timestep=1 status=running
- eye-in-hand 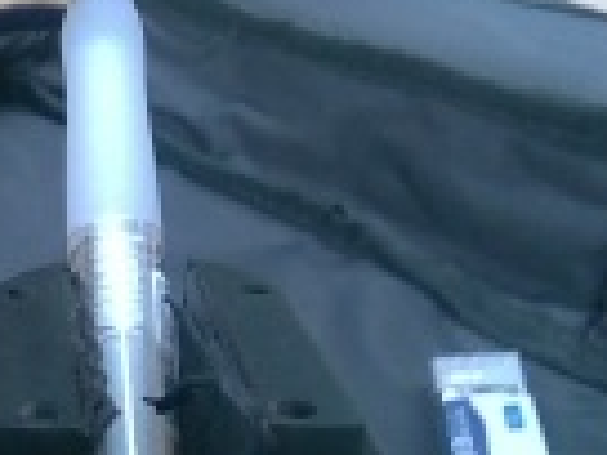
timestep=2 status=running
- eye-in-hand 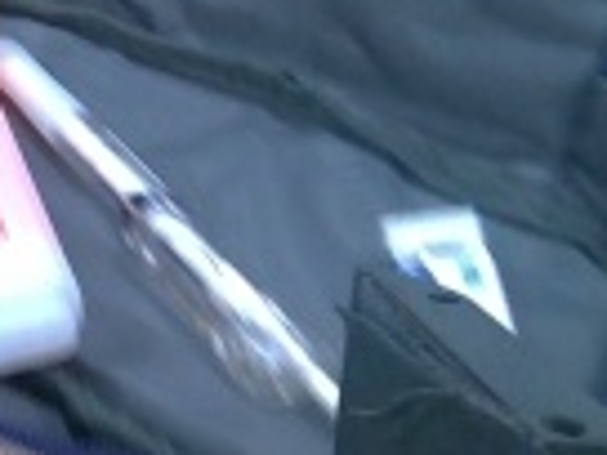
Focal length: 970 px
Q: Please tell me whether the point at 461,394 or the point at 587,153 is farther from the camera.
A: The point at 587,153
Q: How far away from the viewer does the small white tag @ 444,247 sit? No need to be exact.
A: 0.19 m
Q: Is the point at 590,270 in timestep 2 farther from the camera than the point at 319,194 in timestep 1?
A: No
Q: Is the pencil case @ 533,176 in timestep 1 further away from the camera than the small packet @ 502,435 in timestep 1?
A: Yes
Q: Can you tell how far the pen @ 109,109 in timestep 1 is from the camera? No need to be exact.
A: 0.11 m
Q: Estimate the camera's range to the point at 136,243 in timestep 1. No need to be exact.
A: 0.10 m
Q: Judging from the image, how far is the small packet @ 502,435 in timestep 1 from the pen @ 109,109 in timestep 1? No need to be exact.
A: 0.12 m
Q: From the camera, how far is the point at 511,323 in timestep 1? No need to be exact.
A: 0.24 m
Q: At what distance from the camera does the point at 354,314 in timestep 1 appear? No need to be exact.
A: 0.23 m
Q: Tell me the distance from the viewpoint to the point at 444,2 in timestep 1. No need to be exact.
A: 0.31 m
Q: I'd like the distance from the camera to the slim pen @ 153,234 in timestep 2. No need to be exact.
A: 0.20 m
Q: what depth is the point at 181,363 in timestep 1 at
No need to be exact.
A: 0.09 m
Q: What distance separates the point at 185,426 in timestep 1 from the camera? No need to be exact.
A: 0.09 m
